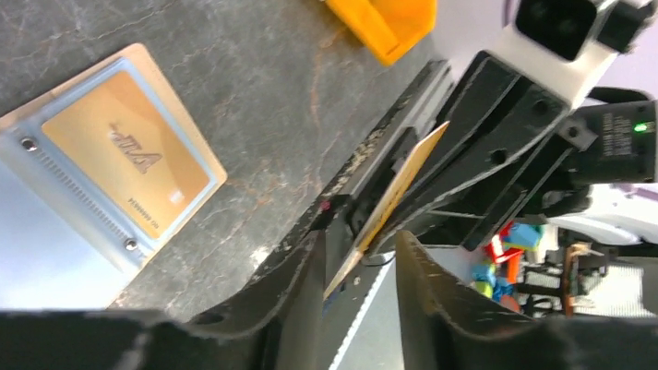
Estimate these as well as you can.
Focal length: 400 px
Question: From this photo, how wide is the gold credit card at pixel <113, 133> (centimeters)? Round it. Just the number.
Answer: 5

